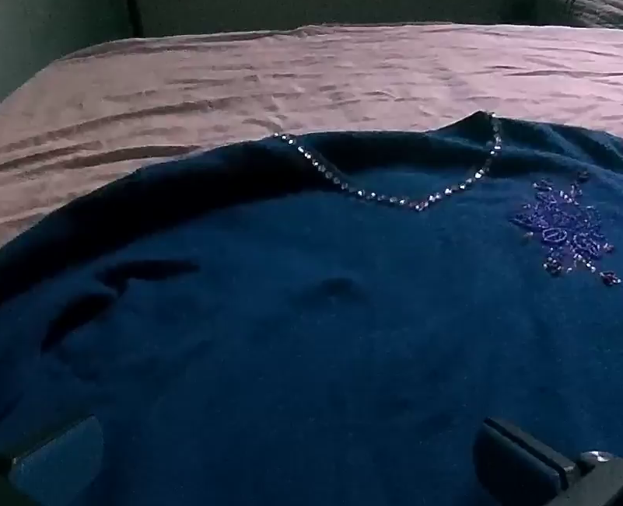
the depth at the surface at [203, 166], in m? approximately 0.364 m
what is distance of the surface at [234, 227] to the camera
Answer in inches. approximately 13.5 in
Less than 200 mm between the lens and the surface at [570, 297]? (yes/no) no
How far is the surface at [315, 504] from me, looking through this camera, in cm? approximately 19.3 cm
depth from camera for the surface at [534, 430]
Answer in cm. approximately 21.1 cm
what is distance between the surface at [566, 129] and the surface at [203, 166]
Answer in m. approximately 0.279 m
